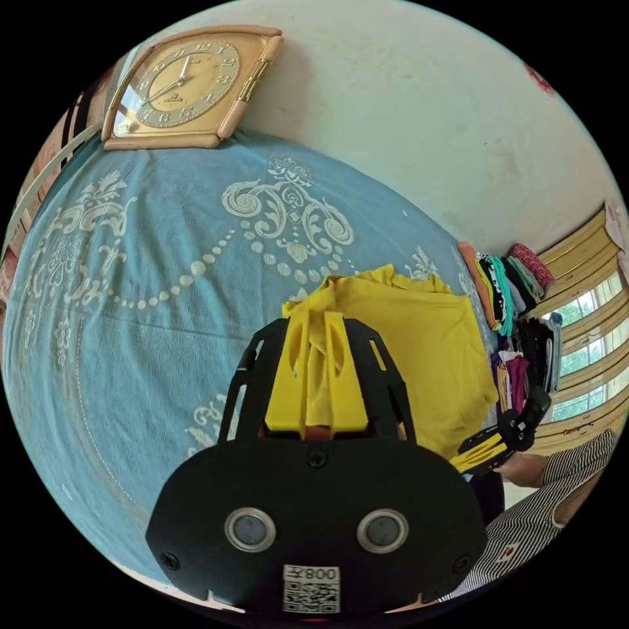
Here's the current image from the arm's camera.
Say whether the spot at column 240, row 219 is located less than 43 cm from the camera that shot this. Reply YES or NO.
YES
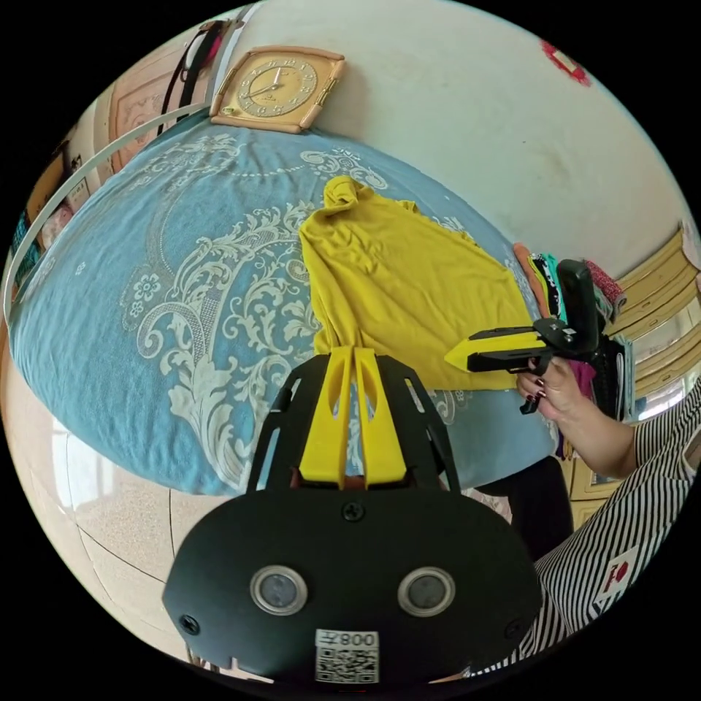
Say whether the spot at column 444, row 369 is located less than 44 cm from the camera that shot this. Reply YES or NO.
YES
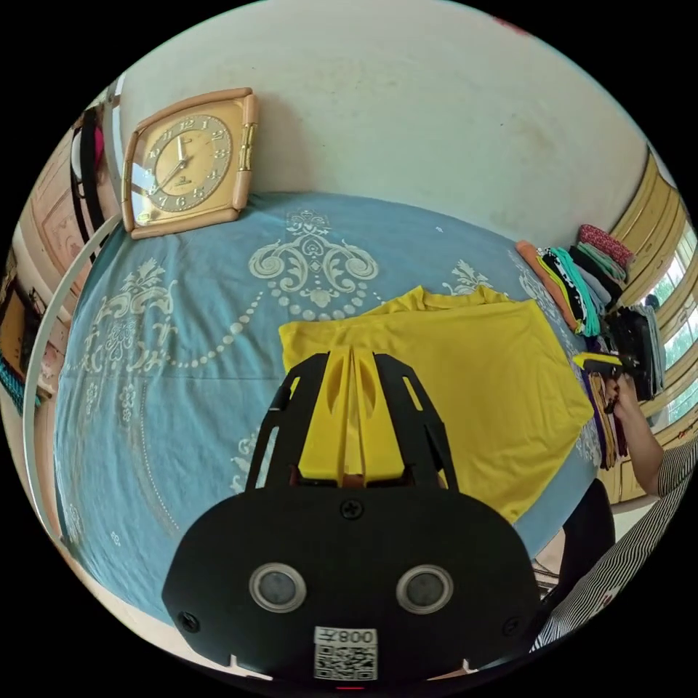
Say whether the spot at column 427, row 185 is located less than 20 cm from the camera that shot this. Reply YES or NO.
NO
